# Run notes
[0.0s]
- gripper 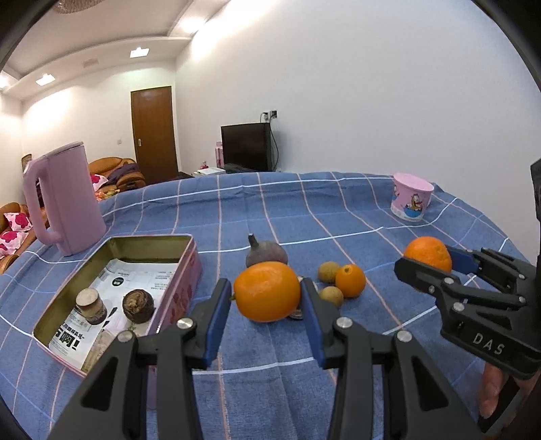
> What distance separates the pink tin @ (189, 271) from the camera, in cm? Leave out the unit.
21.4
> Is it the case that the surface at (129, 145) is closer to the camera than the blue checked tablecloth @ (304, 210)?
no
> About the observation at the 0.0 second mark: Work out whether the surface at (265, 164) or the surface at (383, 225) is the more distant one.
surface at (265, 164)
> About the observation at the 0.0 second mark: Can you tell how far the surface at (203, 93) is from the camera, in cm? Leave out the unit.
238.9
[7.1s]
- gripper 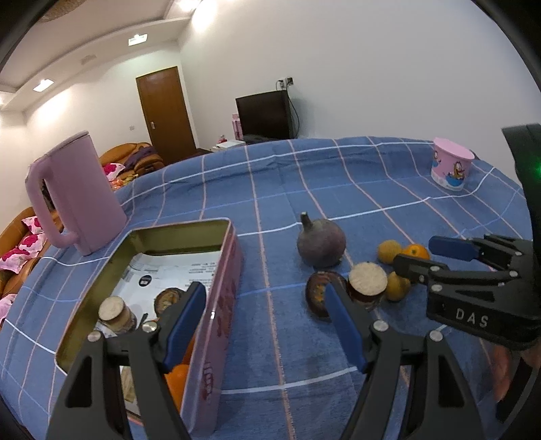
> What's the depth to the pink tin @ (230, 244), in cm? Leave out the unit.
19.1
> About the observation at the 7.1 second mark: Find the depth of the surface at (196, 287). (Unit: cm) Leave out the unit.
10.2
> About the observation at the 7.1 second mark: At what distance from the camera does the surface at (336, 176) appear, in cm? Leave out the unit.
35.2
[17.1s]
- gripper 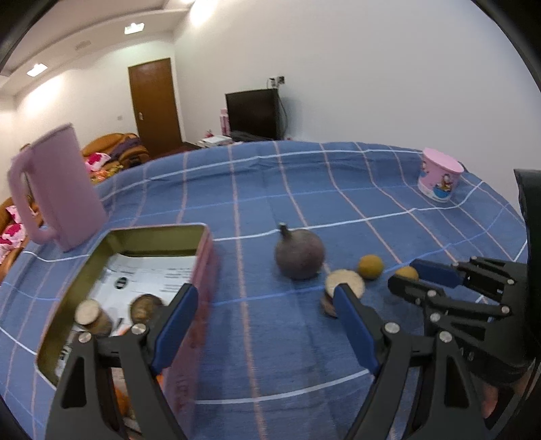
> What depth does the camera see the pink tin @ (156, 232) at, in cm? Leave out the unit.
21.0
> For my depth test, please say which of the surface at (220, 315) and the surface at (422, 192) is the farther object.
surface at (422, 192)
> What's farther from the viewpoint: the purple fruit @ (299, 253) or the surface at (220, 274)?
surface at (220, 274)
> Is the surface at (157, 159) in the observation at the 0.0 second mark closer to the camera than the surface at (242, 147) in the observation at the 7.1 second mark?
no
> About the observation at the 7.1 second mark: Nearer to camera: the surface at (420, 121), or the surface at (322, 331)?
surface at (322, 331)
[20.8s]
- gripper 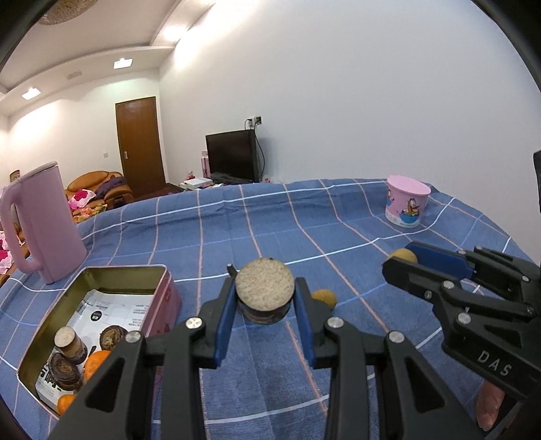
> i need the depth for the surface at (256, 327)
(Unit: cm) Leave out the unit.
18.7
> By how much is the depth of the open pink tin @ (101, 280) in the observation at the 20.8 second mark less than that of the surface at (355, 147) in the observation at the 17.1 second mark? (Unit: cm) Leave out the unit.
16.1
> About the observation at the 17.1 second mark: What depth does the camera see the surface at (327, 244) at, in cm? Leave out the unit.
23.5
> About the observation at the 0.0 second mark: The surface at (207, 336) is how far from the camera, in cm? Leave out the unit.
7.2
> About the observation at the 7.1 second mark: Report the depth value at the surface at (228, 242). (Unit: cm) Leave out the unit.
18.8
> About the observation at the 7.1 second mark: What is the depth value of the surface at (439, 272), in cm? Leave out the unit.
9.5
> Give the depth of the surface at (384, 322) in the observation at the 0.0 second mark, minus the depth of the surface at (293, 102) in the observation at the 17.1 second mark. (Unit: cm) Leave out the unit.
-120.1
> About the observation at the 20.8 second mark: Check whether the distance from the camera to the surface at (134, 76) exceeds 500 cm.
no
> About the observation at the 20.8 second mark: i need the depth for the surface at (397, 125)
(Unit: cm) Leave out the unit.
80.1
